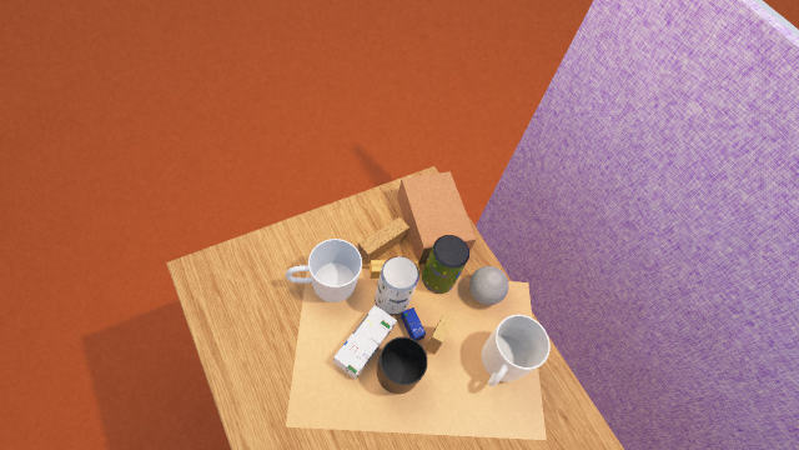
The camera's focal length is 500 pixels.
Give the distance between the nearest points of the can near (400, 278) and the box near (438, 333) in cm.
6.3
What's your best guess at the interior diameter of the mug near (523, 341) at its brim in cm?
8.7
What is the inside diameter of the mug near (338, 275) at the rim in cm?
8.9
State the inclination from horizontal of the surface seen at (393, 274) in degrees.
0
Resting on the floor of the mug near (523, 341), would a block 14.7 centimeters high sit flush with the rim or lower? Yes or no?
No
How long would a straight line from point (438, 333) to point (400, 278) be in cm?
11.6
